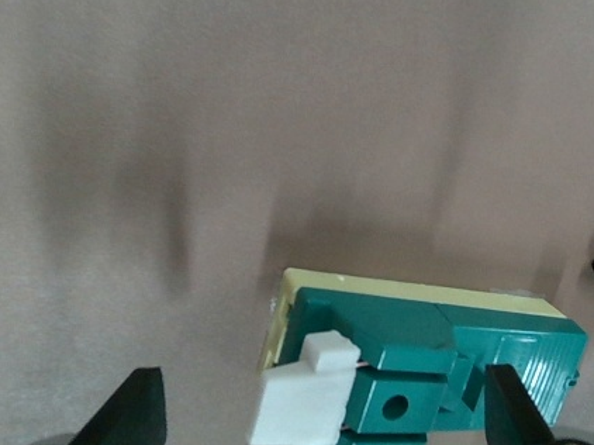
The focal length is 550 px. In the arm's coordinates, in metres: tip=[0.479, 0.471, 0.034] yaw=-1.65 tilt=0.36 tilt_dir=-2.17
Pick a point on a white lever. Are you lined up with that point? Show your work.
White lever: pixel (308, 393)
Going straight down, the gripper lands at: (324, 375)
Gap right in the image: about -0.006 m
Gap up in the image: about 0.001 m
Image right, in the arm's axes = (cos(yaw), sin(yaw)) = (cos(-1.65), sin(-1.65)) = (-0.079, -0.997)
Image up, in the arm's axes = (-sin(yaw), cos(yaw)) = (0.997, -0.079)
Move = gap right * image right + gap up * image up = -0.006 * (-0.079, -0.997) + 0.001 * (0.997, -0.079) = (0.001, 0.006) m
Target = tip + move = (0.479, 0.471) + (0.001, 0.006) = (0.480, 0.477) m
Distance to move = sqrt(0.001^2 + 0.006^2) = 0.006 m
Lined up (within 0.02 m)? 0.006 < 0.02, so yes
